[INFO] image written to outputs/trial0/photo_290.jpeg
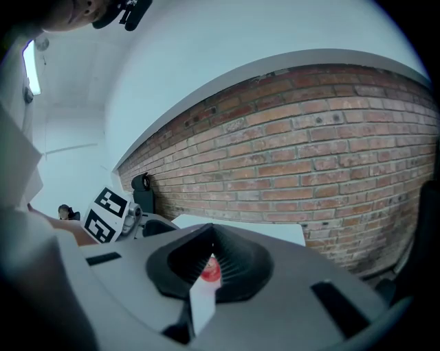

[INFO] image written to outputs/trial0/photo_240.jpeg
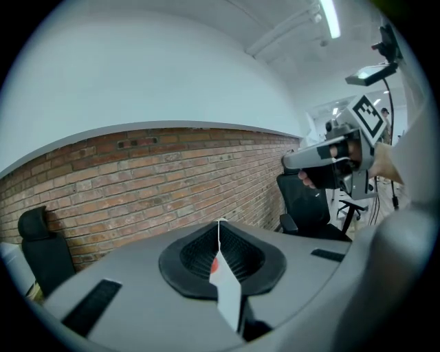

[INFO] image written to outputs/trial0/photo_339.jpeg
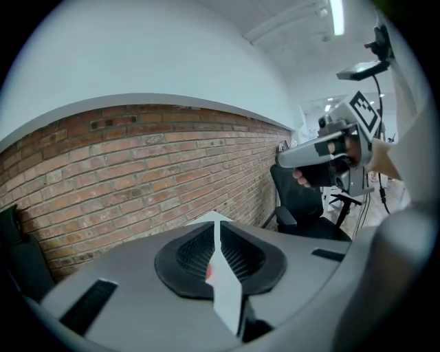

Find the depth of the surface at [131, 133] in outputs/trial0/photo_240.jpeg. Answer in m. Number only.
0.445
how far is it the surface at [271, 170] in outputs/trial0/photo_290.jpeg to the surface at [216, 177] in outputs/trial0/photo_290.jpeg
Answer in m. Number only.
0.276
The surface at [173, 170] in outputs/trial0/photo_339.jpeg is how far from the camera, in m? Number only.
0.516
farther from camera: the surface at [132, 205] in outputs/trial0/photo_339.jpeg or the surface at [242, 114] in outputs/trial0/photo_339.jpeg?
surface at [242, 114] in outputs/trial0/photo_339.jpeg
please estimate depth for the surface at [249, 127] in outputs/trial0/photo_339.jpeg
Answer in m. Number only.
0.967
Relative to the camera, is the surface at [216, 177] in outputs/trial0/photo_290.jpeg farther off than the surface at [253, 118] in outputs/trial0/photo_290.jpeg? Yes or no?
Yes.
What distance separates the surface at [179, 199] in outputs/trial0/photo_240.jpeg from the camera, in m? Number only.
0.591
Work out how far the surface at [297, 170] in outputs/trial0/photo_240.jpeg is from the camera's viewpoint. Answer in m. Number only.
0.915
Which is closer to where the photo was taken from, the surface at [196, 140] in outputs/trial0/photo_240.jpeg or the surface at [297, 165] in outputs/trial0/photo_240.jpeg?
surface at [297, 165] in outputs/trial0/photo_240.jpeg
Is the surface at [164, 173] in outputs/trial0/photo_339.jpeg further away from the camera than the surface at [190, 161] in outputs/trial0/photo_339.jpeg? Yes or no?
No.
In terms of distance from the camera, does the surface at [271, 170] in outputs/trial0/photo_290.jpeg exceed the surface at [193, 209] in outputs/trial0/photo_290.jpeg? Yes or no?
No.
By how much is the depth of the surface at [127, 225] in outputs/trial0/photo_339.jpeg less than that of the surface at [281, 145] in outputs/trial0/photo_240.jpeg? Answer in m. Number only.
1.092
